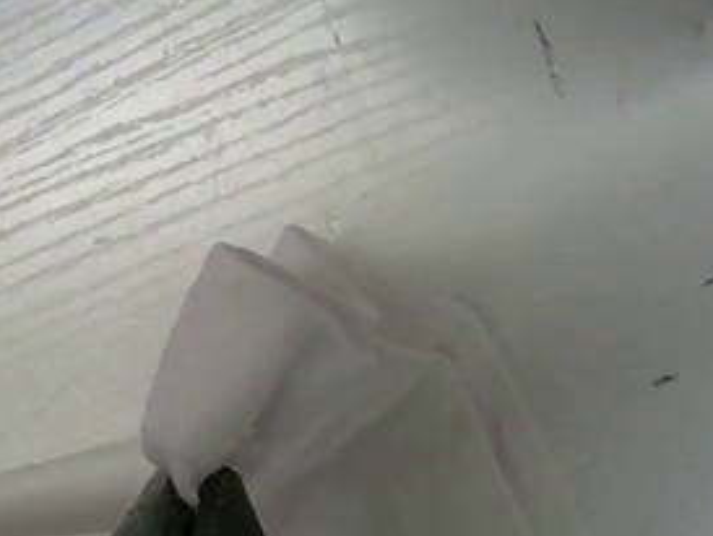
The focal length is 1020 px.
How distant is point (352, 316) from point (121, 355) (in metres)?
0.049

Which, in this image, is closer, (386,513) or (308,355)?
(308,355)

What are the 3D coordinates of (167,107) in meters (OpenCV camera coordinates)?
(-0.038, -0.032, 0.206)

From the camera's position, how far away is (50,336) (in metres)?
0.208

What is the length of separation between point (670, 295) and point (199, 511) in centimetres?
12.4

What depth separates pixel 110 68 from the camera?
0.673 feet

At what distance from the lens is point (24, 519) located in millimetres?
209

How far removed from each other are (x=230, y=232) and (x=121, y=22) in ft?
0.154

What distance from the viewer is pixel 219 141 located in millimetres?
207

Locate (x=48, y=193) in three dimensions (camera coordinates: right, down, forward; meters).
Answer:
(-0.063, -0.015, 0.206)

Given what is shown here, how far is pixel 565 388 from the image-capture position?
0.698ft

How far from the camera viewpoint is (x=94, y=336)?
0.682 ft

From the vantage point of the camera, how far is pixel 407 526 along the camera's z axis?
0.213 metres

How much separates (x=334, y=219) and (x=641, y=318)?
6.5 centimetres

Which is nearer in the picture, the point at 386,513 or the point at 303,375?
the point at 303,375

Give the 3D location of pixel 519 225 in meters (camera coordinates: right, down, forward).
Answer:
(0.032, -0.008, 0.210)

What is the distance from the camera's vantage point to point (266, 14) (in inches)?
8.11

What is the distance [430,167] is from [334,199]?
2.0 cm

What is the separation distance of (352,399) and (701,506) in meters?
0.078

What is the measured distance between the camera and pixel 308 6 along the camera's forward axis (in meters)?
0.206

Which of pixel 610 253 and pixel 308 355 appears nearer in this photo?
pixel 308 355
